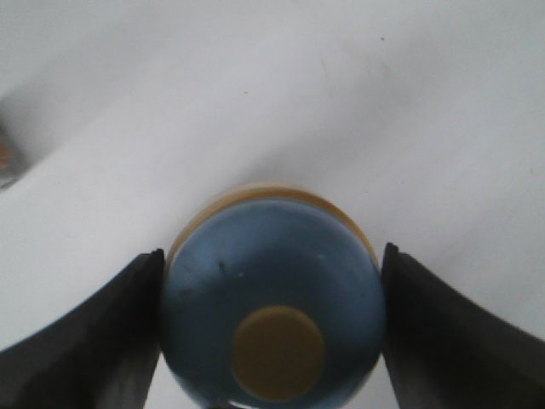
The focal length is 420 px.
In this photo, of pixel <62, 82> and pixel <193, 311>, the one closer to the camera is pixel <193, 311>.
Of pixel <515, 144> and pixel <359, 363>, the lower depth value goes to pixel <359, 363>.
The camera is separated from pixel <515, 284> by 21.7cm.
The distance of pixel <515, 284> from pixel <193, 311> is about 19.1cm.
